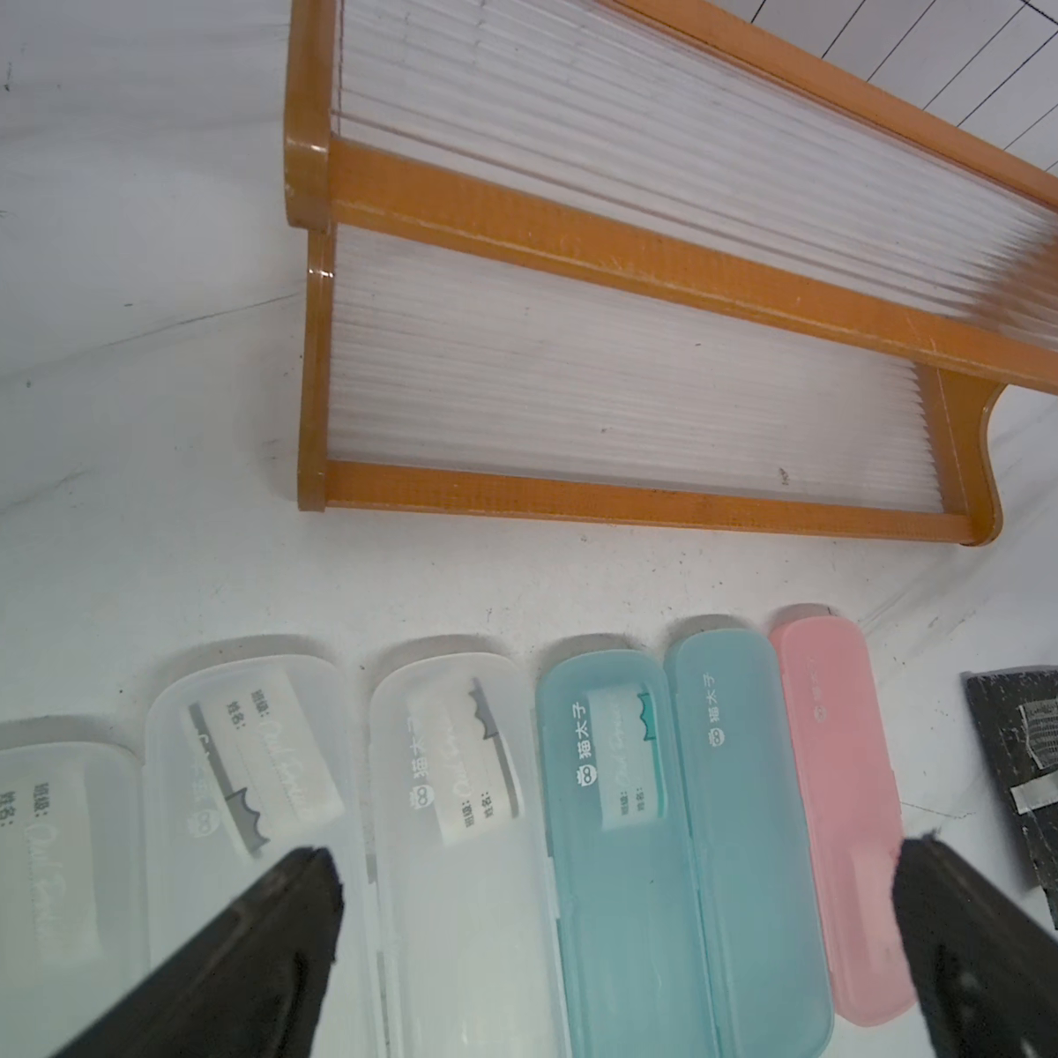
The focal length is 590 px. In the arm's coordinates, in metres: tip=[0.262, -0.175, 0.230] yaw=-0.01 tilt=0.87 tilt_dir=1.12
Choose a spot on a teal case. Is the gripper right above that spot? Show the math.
Teal case: pixel (632, 942)
Where the gripper would land: (389, 775)
Error right in the image ≈ 0.122 m
Error up in the image ≈ -0.077 m
Image right, in the arm's axes = (cos(yaw), sin(yaw)) = (cos(-0.01), sin(-0.01)) = (1.000, -0.010)
Image up, in the arm's axes = (-sin(yaw), cos(yaw)) = (0.010, 1.000)
Move = error right · image right + error up · image up = 0.122 · (1.000, -0.010) + (-0.077) · (0.010, 1.000) = (0.121, -0.078) m
Target = tip + move = (0.262, -0.175) + (0.121, -0.078) = (0.383, -0.253) m
Length of the move = √(0.121² + (-0.078)²) = 0.144 m
Lined up (within 0.02 m)? 0.144 ≥ 0.02, so no
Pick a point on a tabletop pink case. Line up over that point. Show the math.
Tabletop pink case: pixel (849, 791)
Where the gripper would land: (389, 775)
Error right in the image ≈ 0.284 m
Error up in the image ≈ -0.018 m
Image right, in the arm's axes = (cos(yaw), sin(yaw)) = (cos(-0.01), sin(-0.01)) = (1.000, -0.010)
Image up, in the arm's axes = (-sin(yaw), cos(yaw)) = (0.010, 1.000)
Move = error right · image right + error up · image up = 0.284 · (1.000, -0.010) + (-0.018) · (0.010, 1.000) = (0.284, -0.021) m
Target = tip + move = (0.262, -0.175) + (0.284, -0.021) = (0.546, -0.196) m
Length of the move = √(0.284² + (-0.021)²) = 0.285 m
Lined up before moving (within 0.02 m)? 0.285 ≥ 0.02, so no
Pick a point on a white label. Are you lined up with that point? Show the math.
White label: pixel (626, 765)
Where the gripper would land: (389, 775)
Error right in the image ≈ 0.121 m
Error up in the image ≈ 0.001 m
Image right, in the arm's axes = (cos(yaw), sin(yaw)) = (cos(-0.01), sin(-0.01)) = (1.000, -0.010)
Image up, in the arm's axes = (-sin(yaw), cos(yaw)) = (0.010, 1.000)
Move = error right · image right + error up · image up = 0.121 · (1.000, -0.010) + 0.001 · (0.010, 1.000) = (0.121, 0.000) m
Target = tip + move = (0.262, -0.175) + (0.121, 0.000) = (0.383, -0.175) m
Length of the move = √(0.121² + 0.000²) = 0.121 m
Lined up (within 0.02 m)? 0.121 ≥ 0.02, so no
